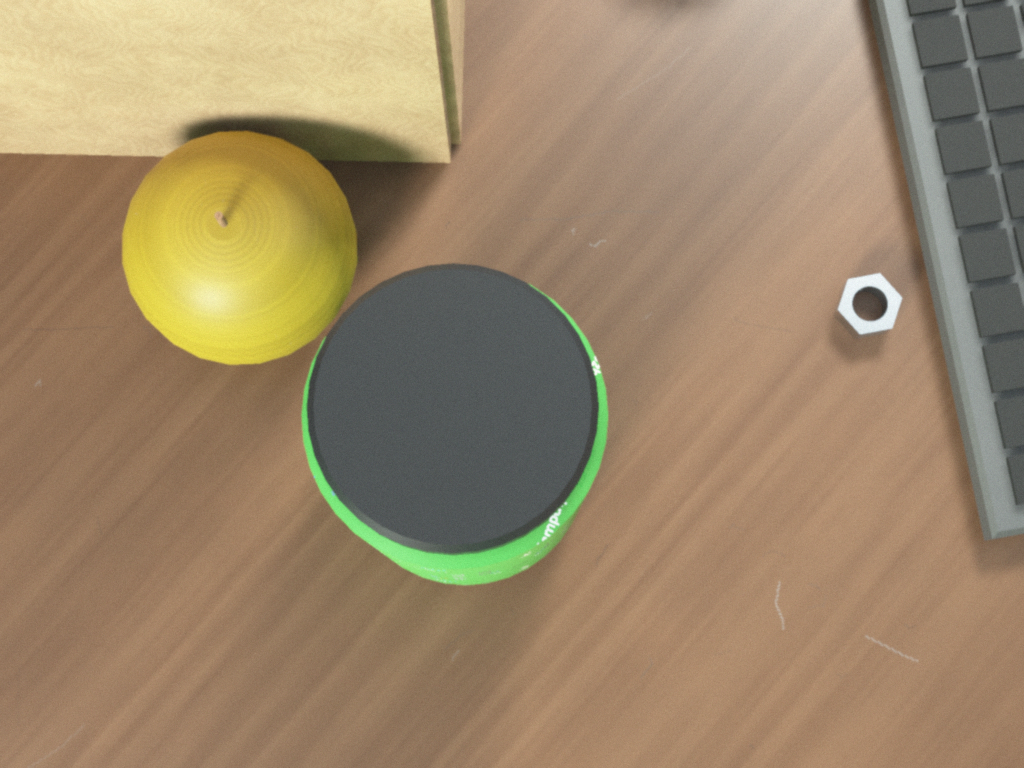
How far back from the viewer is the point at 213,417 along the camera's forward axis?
61.4 centimetres

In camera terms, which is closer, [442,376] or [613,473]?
[442,376]

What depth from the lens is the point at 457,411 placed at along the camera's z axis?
0.463 m

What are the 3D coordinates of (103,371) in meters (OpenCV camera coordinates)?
(-0.140, -0.004, 0.616)

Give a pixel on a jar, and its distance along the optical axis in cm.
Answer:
(456,421), 46.3 cm

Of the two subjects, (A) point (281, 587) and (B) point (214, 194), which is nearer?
(B) point (214, 194)

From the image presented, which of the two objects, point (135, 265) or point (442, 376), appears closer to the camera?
point (442, 376)

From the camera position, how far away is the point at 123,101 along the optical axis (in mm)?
564

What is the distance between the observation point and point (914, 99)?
0.616 metres

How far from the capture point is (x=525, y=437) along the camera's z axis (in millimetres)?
462

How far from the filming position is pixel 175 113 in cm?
57.5

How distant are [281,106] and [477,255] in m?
0.093

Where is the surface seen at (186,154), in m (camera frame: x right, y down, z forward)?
(-0.102, -0.072, 0.566)

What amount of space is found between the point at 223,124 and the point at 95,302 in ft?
0.269

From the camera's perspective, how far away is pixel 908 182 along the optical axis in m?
0.622

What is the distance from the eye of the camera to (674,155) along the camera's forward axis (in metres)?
0.627

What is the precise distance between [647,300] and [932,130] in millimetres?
113

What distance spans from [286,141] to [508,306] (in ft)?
0.496
